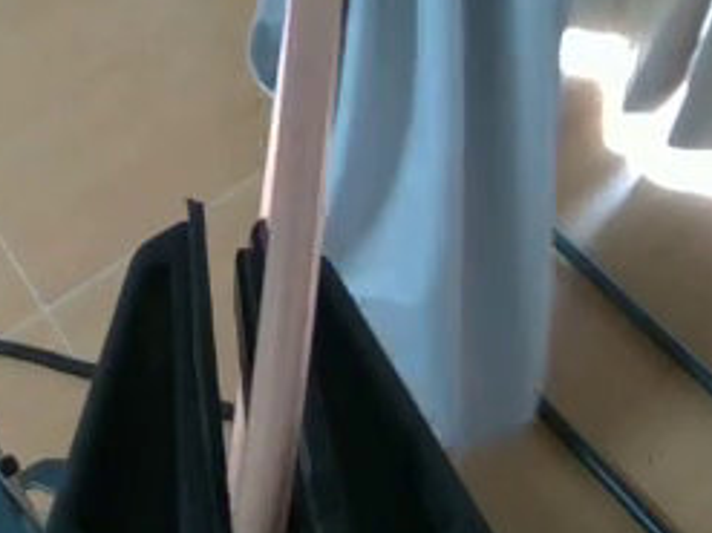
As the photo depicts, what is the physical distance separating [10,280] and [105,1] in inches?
20.02

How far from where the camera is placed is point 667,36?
1131 mm

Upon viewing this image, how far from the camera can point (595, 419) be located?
1112 millimetres

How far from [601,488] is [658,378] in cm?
14.5

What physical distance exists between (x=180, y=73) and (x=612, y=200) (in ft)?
2.058

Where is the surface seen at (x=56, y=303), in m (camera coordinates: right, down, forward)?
(-0.405, 0.051, 1.237)

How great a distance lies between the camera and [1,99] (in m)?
1.415

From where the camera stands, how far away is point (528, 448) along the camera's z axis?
1.099m

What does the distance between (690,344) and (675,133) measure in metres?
0.253

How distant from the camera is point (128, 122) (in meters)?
1.372

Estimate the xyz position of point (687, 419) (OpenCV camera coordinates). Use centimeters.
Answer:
(34.8, 16.6, 110.6)

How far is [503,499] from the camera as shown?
107.4 centimetres

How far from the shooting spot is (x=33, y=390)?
1.172m

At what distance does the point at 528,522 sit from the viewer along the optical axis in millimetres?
1056

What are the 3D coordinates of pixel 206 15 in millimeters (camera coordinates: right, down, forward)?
(-231, -386, 1452)

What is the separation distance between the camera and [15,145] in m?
1.369
